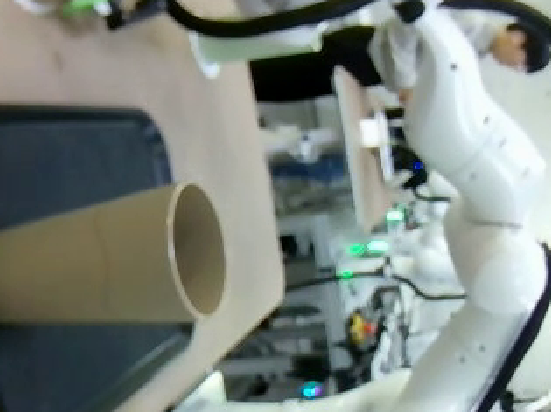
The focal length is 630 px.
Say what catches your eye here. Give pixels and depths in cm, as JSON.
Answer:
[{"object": "tray", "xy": [55, 163], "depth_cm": 51.0}, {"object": "tan cup", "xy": [98, 267], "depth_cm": 35.4}]

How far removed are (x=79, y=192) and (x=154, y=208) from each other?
215 mm

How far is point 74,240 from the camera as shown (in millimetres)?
365

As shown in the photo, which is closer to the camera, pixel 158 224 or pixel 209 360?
pixel 158 224

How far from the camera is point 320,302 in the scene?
2255mm

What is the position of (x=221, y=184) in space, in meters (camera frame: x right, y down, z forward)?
(-0.074, -0.031, 0.880)

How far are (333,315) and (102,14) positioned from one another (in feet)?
5.716

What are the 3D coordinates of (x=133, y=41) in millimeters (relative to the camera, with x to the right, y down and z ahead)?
(-153, -187, 686)

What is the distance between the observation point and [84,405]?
495 mm

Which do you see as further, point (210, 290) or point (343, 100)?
point (343, 100)

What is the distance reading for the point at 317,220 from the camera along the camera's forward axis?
2.455 meters

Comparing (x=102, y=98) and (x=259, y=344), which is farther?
(x=259, y=344)

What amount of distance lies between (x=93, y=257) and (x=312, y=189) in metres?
2.480

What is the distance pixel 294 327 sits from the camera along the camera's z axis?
2762 mm

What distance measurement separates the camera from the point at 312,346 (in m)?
2.535

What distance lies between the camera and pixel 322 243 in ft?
7.975

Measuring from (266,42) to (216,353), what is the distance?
0.416 m

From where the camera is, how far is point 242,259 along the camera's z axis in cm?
91.8
